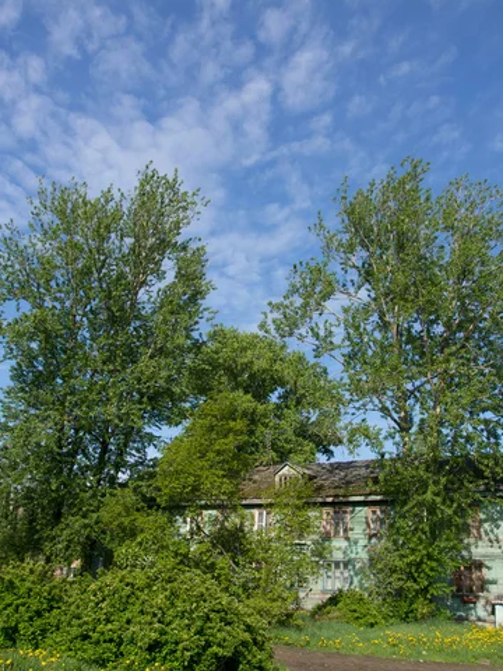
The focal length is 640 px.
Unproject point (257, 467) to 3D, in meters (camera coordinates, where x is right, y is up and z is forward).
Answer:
(0.41, -8.52, 40.96)

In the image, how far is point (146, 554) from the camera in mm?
19759

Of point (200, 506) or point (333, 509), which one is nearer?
point (200, 506)

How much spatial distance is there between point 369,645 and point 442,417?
36.0 feet

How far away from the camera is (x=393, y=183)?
31107mm

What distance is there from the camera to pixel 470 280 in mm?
28737

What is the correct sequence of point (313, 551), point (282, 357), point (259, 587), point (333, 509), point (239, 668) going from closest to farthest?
point (239, 668), point (259, 587), point (313, 551), point (333, 509), point (282, 357)

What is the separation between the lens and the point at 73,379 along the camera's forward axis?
29.9m

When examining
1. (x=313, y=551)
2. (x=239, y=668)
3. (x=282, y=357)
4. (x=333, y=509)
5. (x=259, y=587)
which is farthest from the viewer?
(x=282, y=357)

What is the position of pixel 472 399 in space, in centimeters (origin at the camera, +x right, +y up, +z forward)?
(919, -264, 2617)

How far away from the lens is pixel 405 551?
1029 inches

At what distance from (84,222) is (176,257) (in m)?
5.23

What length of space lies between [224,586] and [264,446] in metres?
33.7

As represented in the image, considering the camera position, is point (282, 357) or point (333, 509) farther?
point (282, 357)

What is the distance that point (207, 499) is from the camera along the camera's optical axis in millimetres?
24811

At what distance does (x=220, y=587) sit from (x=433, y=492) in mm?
16142

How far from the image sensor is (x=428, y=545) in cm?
2594

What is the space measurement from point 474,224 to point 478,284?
3.40 m

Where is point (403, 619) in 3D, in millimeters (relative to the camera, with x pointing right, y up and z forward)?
(6140, -11515, 25531)

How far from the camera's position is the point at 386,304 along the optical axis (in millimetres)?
30734

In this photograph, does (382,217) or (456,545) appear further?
(382,217)

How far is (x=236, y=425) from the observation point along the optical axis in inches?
973

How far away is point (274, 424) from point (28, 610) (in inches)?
1427
